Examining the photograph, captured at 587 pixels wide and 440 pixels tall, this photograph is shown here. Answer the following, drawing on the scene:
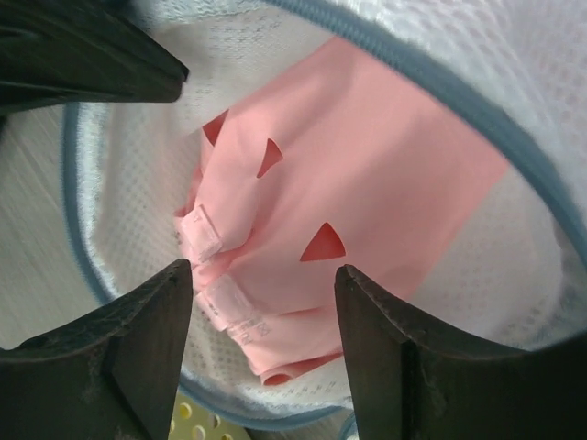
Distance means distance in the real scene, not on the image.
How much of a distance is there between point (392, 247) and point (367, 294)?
0.06 metres

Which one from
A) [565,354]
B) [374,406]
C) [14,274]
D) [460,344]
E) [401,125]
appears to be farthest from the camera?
[14,274]

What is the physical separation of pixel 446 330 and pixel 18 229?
1.218 feet

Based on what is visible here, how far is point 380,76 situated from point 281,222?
0.07 meters

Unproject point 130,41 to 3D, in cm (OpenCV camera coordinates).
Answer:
(-3.9, -4.2, 9.2)

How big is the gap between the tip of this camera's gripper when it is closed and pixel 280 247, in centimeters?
1.8

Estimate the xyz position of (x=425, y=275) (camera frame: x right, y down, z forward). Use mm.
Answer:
(52, 22, 160)

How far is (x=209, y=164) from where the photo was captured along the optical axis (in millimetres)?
159

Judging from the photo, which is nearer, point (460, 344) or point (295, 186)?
point (460, 344)

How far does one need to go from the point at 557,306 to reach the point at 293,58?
0.447ft

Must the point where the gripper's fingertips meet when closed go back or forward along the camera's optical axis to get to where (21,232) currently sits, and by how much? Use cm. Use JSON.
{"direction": "forward", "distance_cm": 18.5}

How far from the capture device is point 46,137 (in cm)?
30.9

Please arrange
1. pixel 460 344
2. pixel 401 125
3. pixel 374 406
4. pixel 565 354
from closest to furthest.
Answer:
pixel 565 354 < pixel 460 344 < pixel 374 406 < pixel 401 125

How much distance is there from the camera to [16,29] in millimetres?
81

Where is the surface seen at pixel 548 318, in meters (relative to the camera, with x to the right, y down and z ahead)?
(0.098, 0.038, 0.157)

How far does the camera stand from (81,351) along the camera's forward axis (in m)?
0.07

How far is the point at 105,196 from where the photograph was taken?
0.13m

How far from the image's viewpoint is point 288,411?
0.538ft

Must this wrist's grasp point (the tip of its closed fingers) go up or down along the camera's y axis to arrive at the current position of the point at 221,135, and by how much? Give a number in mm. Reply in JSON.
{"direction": "up", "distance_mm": 54}

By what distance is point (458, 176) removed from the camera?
154 mm

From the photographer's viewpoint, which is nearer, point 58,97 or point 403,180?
point 58,97

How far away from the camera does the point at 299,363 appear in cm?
16.1

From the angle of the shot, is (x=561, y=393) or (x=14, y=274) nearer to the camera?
(x=561, y=393)

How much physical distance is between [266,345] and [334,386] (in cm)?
3.1

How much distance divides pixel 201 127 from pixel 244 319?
8.1 centimetres

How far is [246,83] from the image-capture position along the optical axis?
144 millimetres

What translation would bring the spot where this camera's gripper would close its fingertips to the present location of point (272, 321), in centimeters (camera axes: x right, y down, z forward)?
(0.3, 2.2, 1.5)
